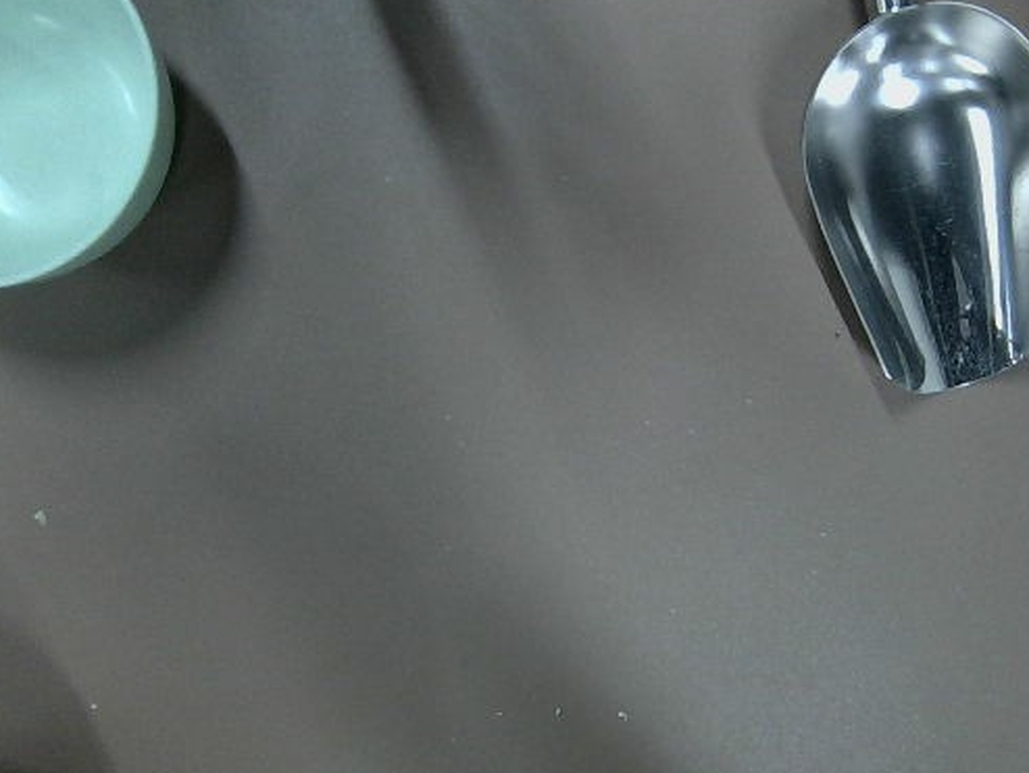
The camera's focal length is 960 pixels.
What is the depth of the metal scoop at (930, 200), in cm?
36.1
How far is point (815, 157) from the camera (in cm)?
36.2
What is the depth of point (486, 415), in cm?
39.9
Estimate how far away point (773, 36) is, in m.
0.40
